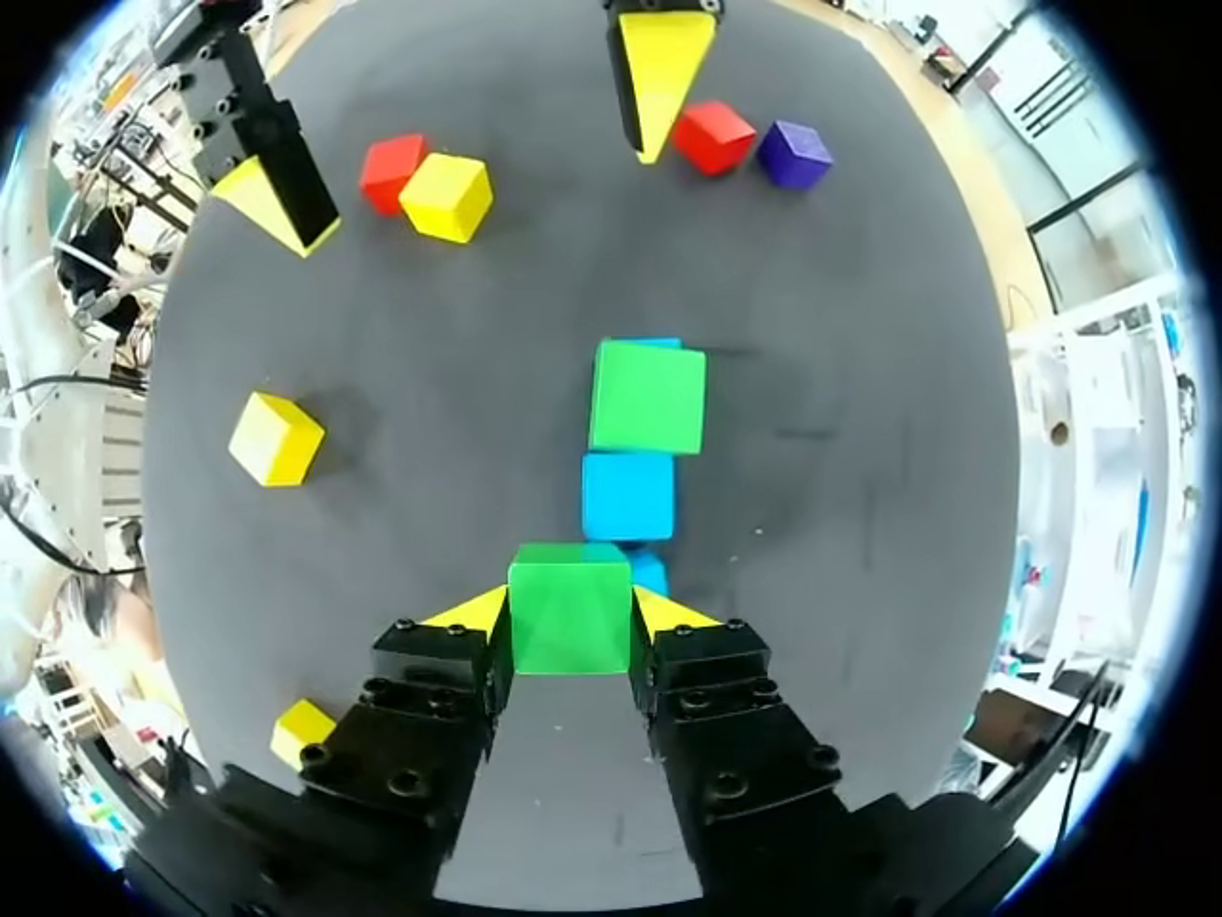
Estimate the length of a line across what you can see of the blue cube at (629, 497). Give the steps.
Actual size ≈ 3.2 cm
Edges: (583, 497), (674, 497)
Size in the image = 674 − 583 = 91 px
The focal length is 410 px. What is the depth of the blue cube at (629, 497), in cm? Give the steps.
Distance from the camera = focal length × actual size / size in the image = 410 × 3.2 / 91 = 14.4 cm
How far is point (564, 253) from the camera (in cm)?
17.3
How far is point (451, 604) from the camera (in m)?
0.159
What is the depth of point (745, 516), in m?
0.168
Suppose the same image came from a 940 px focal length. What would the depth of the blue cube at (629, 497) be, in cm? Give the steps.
Distance from the camera = focal length × actual size / size in the image = 940 × 3.2 / 91 = 33.1 cm
